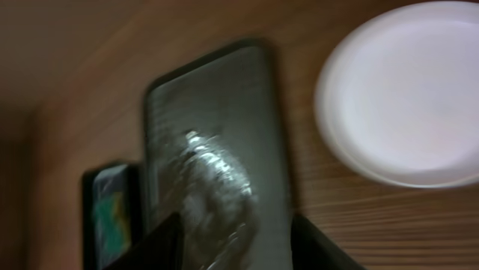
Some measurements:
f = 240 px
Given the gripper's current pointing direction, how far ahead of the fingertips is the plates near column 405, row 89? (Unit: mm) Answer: about 202 mm
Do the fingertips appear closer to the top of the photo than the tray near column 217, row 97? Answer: no
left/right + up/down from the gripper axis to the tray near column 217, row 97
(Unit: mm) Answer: 37 mm left, then 47 mm down
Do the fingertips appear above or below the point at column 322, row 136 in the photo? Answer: below
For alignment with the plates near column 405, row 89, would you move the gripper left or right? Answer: right
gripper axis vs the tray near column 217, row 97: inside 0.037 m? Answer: no
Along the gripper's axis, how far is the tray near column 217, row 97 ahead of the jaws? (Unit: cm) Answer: about 33.8 cm
